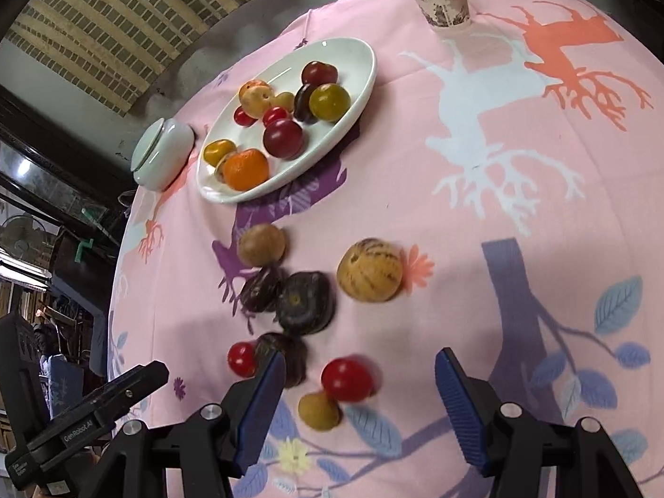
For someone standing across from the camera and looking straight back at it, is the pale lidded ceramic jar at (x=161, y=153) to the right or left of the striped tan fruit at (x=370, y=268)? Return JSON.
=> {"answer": "right"}
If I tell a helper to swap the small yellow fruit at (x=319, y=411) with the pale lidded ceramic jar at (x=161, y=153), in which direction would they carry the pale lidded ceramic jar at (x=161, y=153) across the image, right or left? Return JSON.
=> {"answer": "right"}
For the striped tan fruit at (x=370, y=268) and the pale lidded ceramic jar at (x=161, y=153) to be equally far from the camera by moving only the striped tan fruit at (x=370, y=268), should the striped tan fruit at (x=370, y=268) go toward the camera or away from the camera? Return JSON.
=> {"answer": "away from the camera"}
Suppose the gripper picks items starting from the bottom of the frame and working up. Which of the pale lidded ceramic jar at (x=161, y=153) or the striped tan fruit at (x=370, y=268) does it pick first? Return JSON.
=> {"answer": "the striped tan fruit"}
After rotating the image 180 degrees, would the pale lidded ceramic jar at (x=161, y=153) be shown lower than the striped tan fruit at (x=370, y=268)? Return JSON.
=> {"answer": "yes"}
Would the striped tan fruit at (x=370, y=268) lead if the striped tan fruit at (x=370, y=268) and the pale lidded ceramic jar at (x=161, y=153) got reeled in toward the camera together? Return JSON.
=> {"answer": "yes"}
